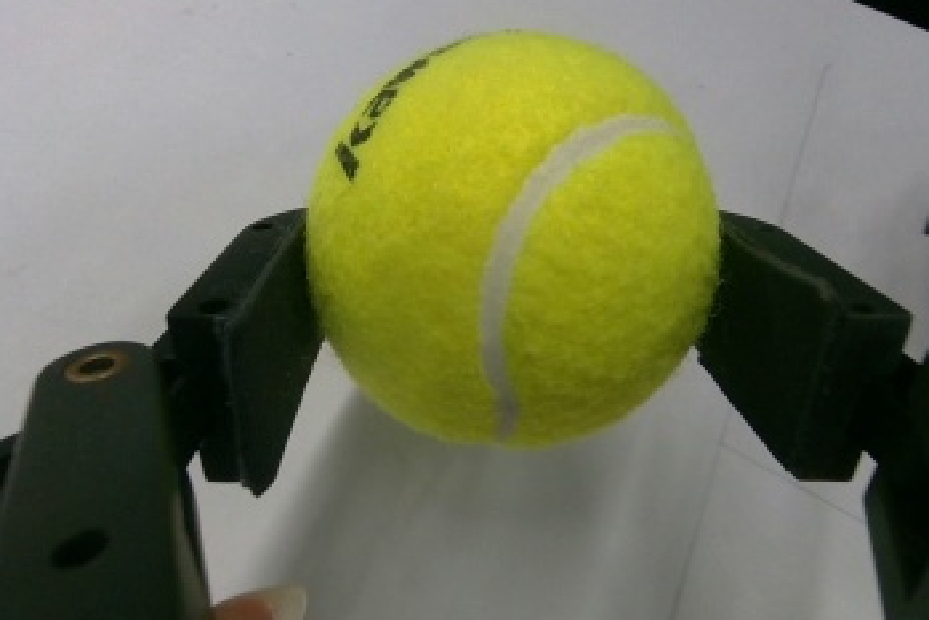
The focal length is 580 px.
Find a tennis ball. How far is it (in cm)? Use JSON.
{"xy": [512, 216], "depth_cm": 7.5}
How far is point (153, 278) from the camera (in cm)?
14.7
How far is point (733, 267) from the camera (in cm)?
9.6
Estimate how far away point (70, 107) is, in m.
0.170
